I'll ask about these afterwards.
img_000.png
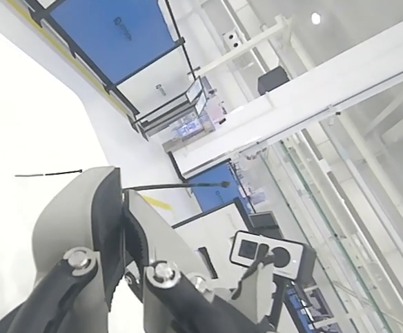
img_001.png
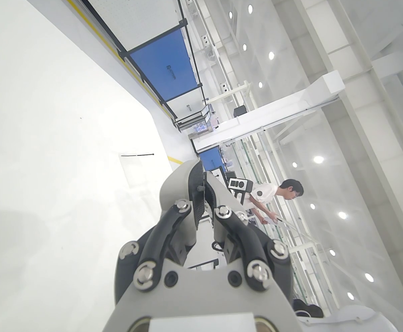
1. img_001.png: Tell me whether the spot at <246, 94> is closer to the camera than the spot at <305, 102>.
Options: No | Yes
No
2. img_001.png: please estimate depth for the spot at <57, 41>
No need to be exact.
1 foot
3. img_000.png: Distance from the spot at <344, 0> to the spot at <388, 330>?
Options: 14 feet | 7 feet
14 feet
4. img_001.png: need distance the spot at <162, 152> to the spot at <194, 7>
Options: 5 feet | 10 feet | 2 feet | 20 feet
20 feet
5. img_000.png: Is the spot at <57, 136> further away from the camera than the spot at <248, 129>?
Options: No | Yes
No
